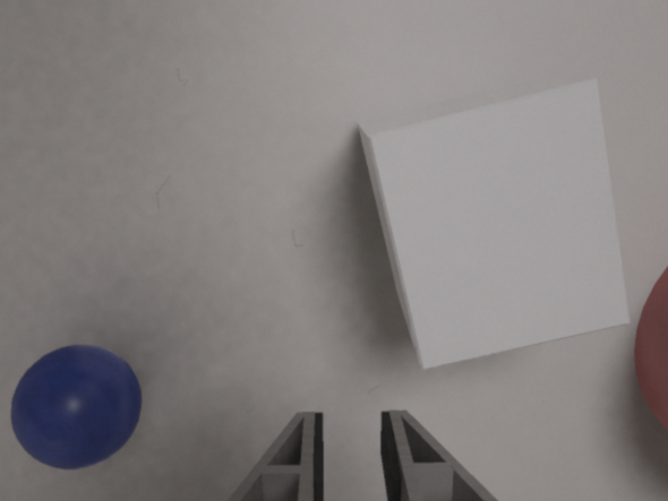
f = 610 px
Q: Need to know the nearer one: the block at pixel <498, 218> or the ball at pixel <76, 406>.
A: Pretty sure it's the block.
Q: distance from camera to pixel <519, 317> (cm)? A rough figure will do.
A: 16 centimeters from the camera.
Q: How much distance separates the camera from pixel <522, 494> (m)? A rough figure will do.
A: I'd estimate 0.25 meters.
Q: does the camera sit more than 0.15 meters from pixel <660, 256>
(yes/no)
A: Yes
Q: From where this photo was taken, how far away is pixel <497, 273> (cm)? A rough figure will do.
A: Its depth is about 16 centimeters.
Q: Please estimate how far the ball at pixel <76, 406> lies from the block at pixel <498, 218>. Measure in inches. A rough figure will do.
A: Straight line: 6 inches.
